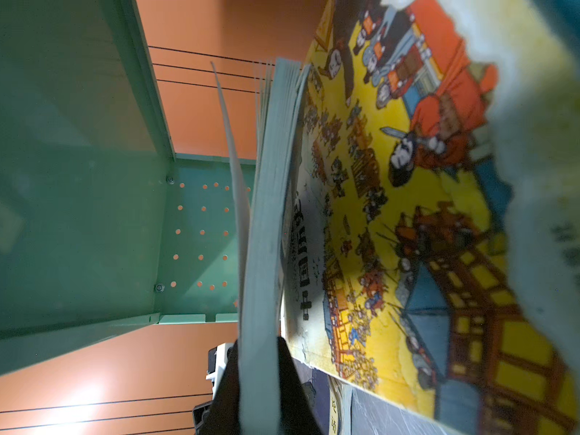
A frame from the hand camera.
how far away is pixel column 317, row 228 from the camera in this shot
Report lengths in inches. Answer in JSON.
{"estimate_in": 7.1}
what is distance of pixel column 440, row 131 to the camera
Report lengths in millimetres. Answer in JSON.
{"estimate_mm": 85}
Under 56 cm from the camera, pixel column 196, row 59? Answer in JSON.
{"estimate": true}
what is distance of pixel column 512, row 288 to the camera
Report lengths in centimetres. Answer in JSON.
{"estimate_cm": 6.8}
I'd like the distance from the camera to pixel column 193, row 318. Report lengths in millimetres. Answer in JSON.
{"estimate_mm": 264}
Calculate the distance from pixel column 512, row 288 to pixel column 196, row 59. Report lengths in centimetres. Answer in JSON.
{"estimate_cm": 48.9}
